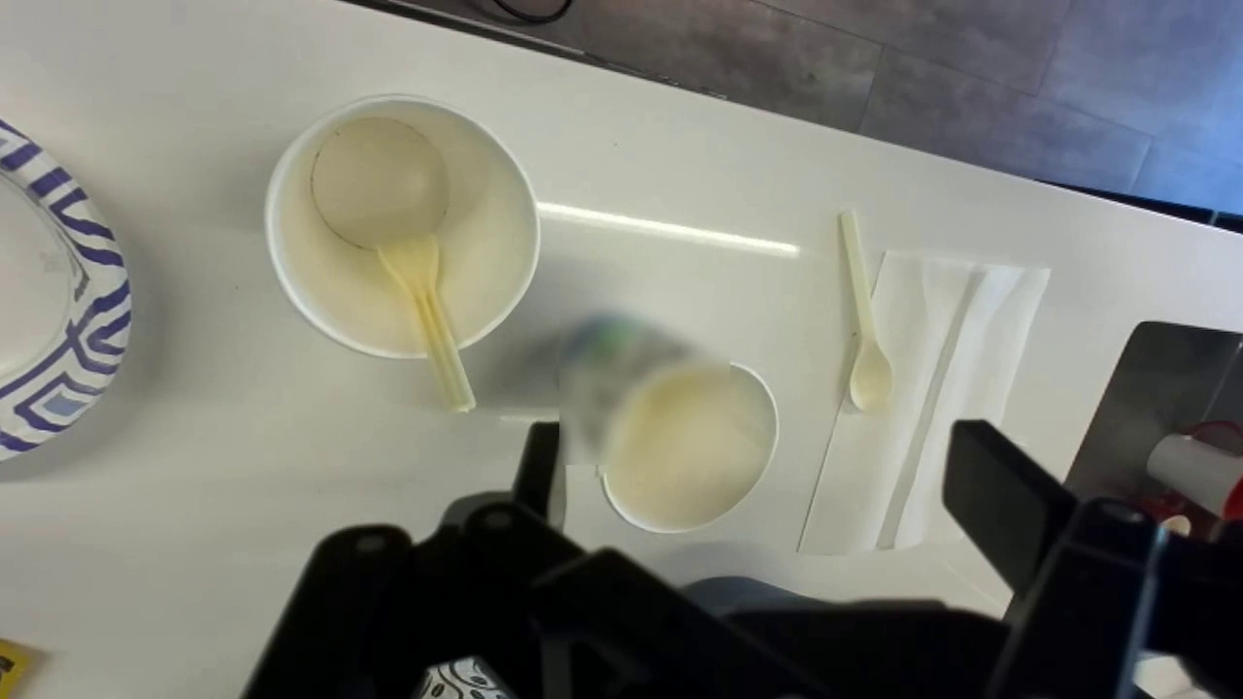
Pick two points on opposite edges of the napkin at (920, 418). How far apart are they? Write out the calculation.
Physical span ≈ 23.6 cm
Edge pixels: (883, 548), (967, 261)
Span in the image = √((967 − 883)² + (548 − 261)²) = 299 px
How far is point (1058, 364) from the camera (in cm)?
57.1
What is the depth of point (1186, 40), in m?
1.666
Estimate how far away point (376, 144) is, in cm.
31.8
